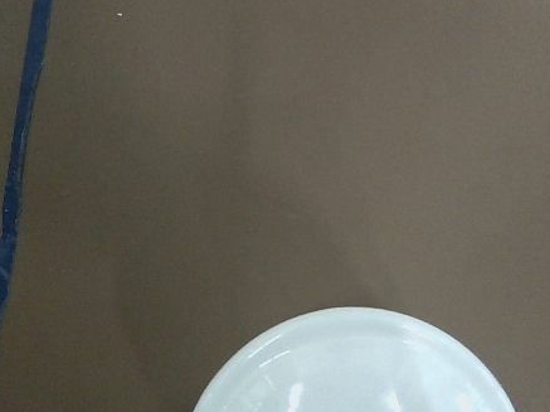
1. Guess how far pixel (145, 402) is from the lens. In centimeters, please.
~29.3 cm.
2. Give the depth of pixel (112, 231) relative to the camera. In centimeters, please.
~29.9 cm.
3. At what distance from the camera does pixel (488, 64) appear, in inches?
~11.3 in.
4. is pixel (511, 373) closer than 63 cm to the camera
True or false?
True.
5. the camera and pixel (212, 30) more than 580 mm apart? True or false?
False.
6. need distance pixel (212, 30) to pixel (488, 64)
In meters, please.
~0.141 m.
